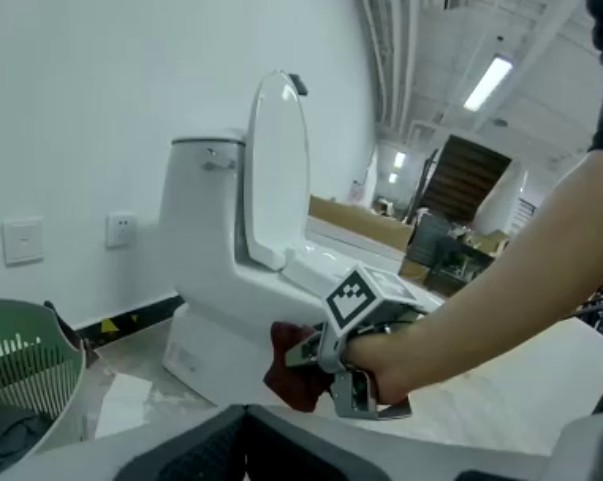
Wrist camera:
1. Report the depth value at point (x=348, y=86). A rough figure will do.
2189mm
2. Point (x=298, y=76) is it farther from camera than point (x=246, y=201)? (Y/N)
Y
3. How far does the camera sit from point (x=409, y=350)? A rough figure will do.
205mm
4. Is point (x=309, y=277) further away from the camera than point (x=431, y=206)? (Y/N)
N
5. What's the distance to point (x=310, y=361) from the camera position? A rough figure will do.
278mm
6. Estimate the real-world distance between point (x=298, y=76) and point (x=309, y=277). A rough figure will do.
1059mm
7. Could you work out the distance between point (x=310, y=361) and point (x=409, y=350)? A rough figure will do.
126mm
